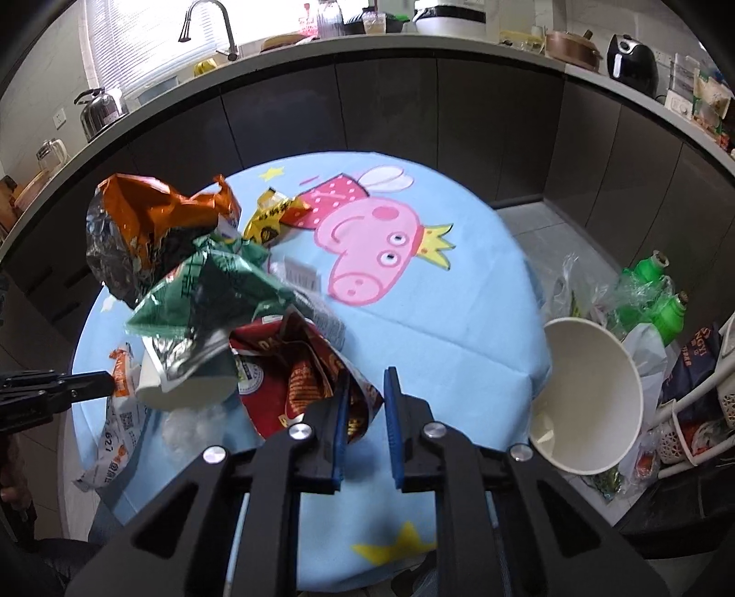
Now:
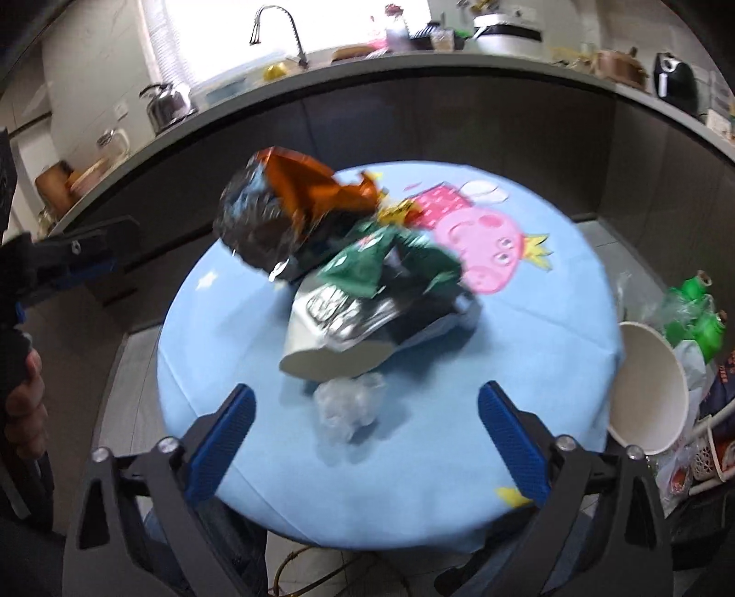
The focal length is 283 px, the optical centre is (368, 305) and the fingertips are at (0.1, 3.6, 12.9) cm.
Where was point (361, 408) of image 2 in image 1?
[202, 441]
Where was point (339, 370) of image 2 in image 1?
[188, 403]
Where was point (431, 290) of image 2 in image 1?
[255, 319]
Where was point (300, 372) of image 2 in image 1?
[152, 404]
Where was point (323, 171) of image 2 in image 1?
[164, 189]
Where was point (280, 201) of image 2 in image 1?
[120, 229]
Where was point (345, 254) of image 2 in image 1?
[152, 294]
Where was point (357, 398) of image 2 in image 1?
[197, 430]
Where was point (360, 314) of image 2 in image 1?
[189, 350]
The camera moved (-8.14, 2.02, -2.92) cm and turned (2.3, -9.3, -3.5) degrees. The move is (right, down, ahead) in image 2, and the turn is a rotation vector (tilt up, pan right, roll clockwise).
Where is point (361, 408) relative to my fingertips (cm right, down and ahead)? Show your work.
Same point in image 1: (202, 441)
Lens distortion: too large to triangulate
Depth by eye ≈ 19.5 cm
Right of the camera ≈ -0.5 cm
Down from the camera ≈ 7.4 cm
Offset = (right, down, depth) − fingertips = (-0.5, 7.4, 19.5) − (0.1, 3.6, 12.9) = (-0.6, 3.8, 6.6) cm
Between the fingers? no
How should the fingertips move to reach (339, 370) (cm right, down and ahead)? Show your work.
Same point in image 1: (188, 403)
Lens distortion: too large to triangulate
Depth by eye ≈ 20.8 cm
Right of the camera = (x − centre x) × depth ÷ focal length = (339 − 368) × 20.8 ÷ 283 = -2.1 cm
Down from the camera = (y − centre y) × depth ÷ focal length = (370 − 305) × 20.8 ÷ 283 = 4.8 cm
Offset = (right, down, depth) − fingertips = (-2.1, 4.8, 20.8) − (0.1, 3.6, 12.9) = (-2.2, 1.2, 7.9) cm
Between the fingers? no
